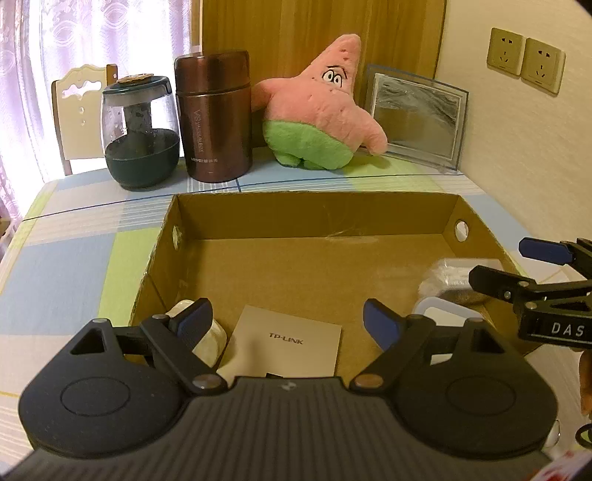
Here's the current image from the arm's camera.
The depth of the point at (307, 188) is sixteen inches.
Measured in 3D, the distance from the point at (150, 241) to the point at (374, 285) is ten inches.
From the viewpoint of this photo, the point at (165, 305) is eight inches away.
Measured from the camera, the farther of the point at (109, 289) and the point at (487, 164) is the point at (487, 164).
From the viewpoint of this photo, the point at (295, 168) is seventeen inches away.
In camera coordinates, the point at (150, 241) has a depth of twelve inches.
